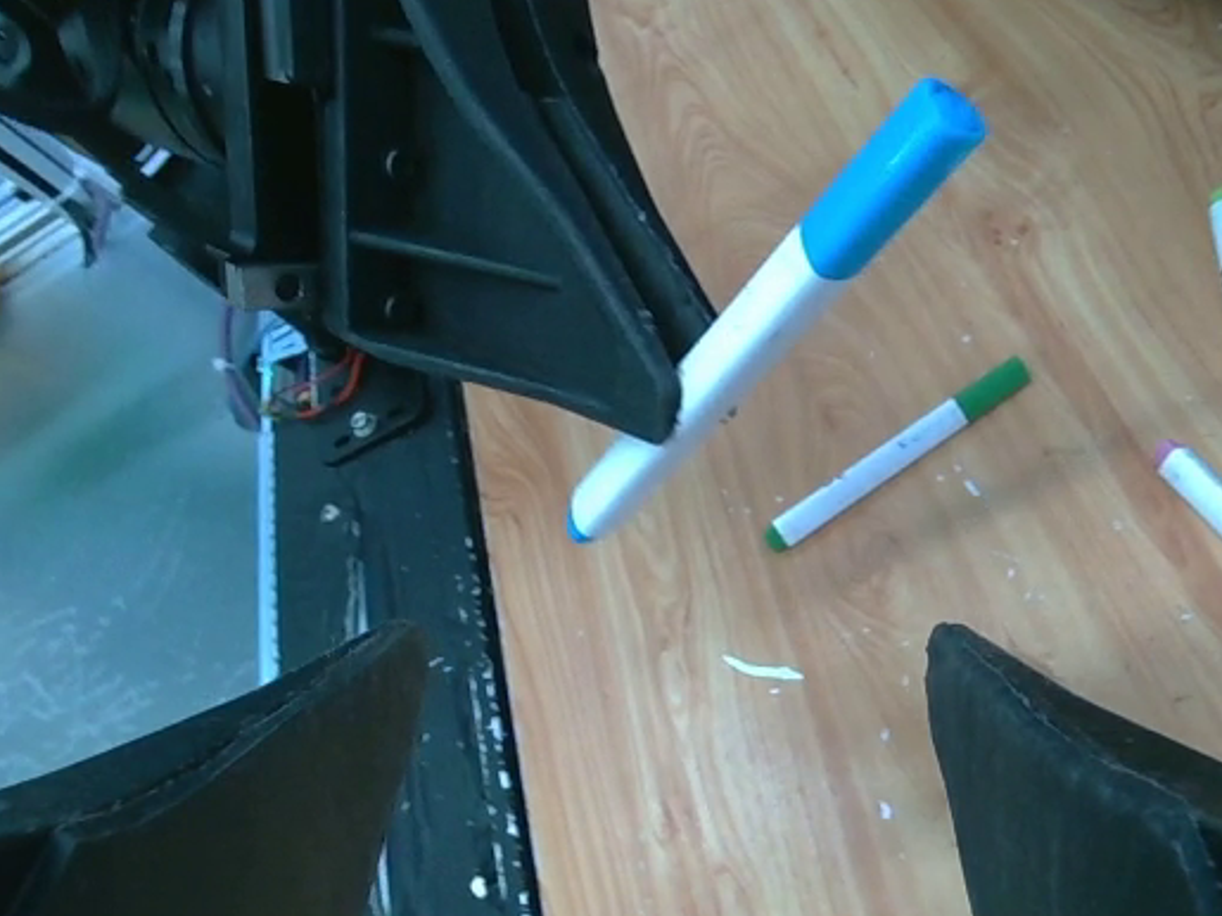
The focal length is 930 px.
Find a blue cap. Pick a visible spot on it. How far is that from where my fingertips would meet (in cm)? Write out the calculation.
Where the fingertips would meet: at (672, 649), depth ≈ 14.9 cm
Blue cap: at (933, 131), depth ≈ 12.6 cm
Ahead = object depth - fingertip depth = 12.6 - 14.9 = -2.3 cm
Right of the fingertips ≈ 3.7 cm
Down from the fingertips ≈ -7.4 cm
Straight-line distance = sqrt(ahead^2 + right^2 + down^2) = sqrt((-2.3)^2 + 3.7^2 + (-7.4)^2) = 8.6 cm
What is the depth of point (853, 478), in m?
0.37
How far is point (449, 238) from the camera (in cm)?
19.1
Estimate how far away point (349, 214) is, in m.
0.19
